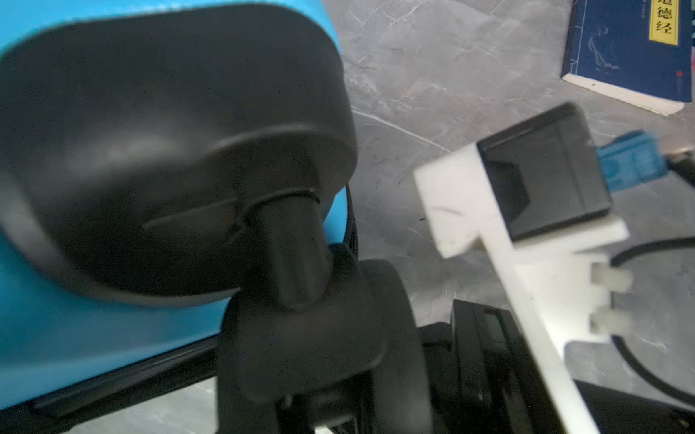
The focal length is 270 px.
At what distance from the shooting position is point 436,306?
260mm

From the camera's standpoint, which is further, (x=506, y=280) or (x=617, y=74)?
(x=617, y=74)

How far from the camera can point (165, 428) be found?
0.700ft

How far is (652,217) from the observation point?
1.007 ft

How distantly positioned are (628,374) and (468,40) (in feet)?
1.203

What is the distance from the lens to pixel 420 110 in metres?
0.313

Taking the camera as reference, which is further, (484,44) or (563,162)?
(484,44)

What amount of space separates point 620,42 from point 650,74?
1.95 inches

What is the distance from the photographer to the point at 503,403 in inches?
3.52

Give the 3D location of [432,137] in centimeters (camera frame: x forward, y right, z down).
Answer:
(30.6, 9.2, -8.1)

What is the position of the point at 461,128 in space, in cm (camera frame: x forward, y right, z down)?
(31.2, 12.6, -9.2)

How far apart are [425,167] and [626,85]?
400mm

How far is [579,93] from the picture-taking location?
0.339m

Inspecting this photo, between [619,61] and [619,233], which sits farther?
[619,61]

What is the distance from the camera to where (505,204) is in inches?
3.18

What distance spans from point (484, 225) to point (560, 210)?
19mm

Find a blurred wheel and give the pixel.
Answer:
(330, 348)

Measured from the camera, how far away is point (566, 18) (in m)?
0.367
